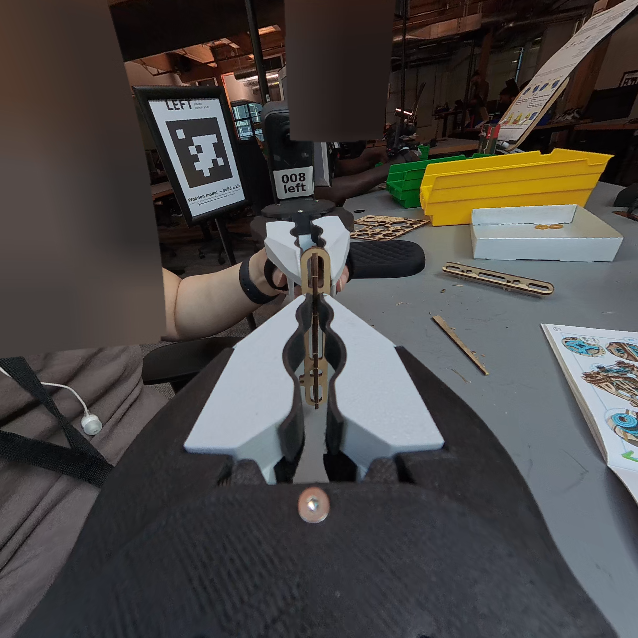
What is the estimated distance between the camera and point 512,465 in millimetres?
60

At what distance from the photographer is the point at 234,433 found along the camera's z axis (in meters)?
0.067

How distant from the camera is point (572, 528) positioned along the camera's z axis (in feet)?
0.473

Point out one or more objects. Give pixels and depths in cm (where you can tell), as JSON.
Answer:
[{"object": "yellow bin", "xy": [511, 183], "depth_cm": 50.7}, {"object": "punched-out wooden sheet", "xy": [386, 228], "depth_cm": 61.8}, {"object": "white box", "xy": [545, 238]}, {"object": "desk", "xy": [495, 409], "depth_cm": 20.8}, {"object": "open instruction booklet", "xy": [600, 390], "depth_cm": 20.1}, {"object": "green bin", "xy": [410, 183], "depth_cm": 74.9}]

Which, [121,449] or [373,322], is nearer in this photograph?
[121,449]

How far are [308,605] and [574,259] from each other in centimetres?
51.3

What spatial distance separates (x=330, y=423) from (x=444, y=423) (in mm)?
30

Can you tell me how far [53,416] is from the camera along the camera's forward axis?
0.703ft

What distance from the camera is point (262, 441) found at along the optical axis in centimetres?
6.6

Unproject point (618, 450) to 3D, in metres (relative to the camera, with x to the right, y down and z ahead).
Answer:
(0.186, 0.082, 0.167)

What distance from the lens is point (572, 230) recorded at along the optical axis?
1.534 ft

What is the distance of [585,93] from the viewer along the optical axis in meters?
3.513

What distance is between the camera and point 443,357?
0.262m

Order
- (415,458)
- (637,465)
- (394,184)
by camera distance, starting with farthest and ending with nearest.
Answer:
(394,184) > (637,465) > (415,458)

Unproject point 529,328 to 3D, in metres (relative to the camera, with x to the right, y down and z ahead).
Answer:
(0.219, 0.010, 0.279)

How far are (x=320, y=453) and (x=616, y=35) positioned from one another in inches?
247.65

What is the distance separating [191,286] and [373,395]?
36.2cm

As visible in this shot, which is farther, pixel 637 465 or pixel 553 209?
pixel 553 209
